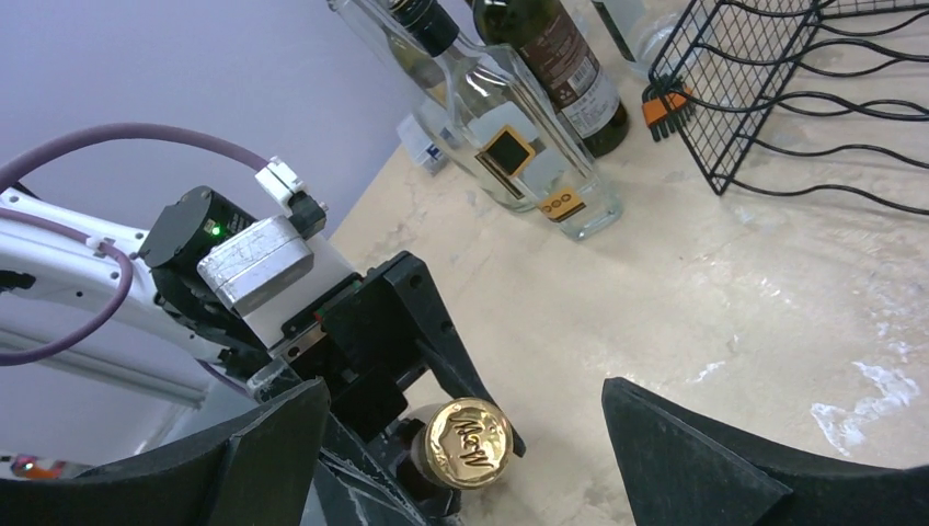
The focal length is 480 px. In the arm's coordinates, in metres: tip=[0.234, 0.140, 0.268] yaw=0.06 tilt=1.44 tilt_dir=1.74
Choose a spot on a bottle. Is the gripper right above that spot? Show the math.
Bottle: at (497, 106)
Where the gripper would land: (714, 516)
Gap right in the picture ~ -0.024 m
Gap up in the picture ~ 0.256 m
Picture right, in the arm's axes = (cos(yaw), sin(yaw)) = (cos(0.06), sin(0.06)) = (0.998, 0.060)
Picture up, in the arm's axes = (-sin(yaw), cos(yaw)) = (-0.060, 0.998)
Move = gap right * picture right + gap up * picture up = -0.024 * (0.998, 0.060) + 0.256 * (-0.060, 0.998) = (-0.039, 0.254) m
New position = tip + move = (0.234, 0.140) + (-0.039, 0.254) = (0.195, 0.394) m
Length of the move = sqrt((-0.039)**2 + 0.254**2) = 0.257 m
Lined up (within 0.02 m)? 0.257 >= 0.02, so no
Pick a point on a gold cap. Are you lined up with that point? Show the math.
Gold cap: at (469, 432)
Where the gripper would land: (714, 516)
Gap right in the picture ~ -0.023 m
Gap up in the picture ~ -0.001 m
Picture right, in the arm's axes = (cos(yaw), sin(yaw)) = (cos(0.06), sin(0.06)) = (0.998, 0.060)
Picture up, in the arm's axes = (-sin(yaw), cos(yaw)) = (-0.060, 0.998)
Move = gap right * picture right + gap up * picture up = -0.023 * (0.998, 0.060) + (-0.001) * (-0.060, 0.998) = (-0.023, -0.002) m
New position = tip + move = (0.234, 0.140) + (-0.023, -0.002) = (0.211, 0.138) m
Length of the move = sqrt((-0.023)**2 + (-0.002)**2) = 0.023 m
Lined up (within 0.02 m)? 0.023 >= 0.02, so no
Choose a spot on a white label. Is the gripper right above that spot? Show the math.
White label: at (592, 110)
Where the gripper would land: (714, 516)
Gap right in the picture ~ 0.013 m (as if seen from straight overhead; perspective puts the point's pixel left of the landing spot)
Gap up in the picture ~ 0.354 m
Picture right, in the arm's axes = (cos(yaw), sin(yaw)) = (cos(0.06), sin(0.06)) = (0.998, 0.060)
Picture up, in the arm's axes = (-sin(yaw), cos(yaw)) = (-0.060, 0.998)
Move = gap right * picture right + gap up * picture up = 0.013 * (0.998, 0.060) + 0.354 * (-0.060, 0.998) = (-0.008, 0.354) m
New position = tip + move = (0.234, 0.140) + (-0.008, 0.354) = (0.226, 0.494) m
Length of the move = sqrt((-0.008)**2 + 0.354**2) = 0.354 m
Lined up (within 0.02 m)? 0.354 >= 0.02, so no
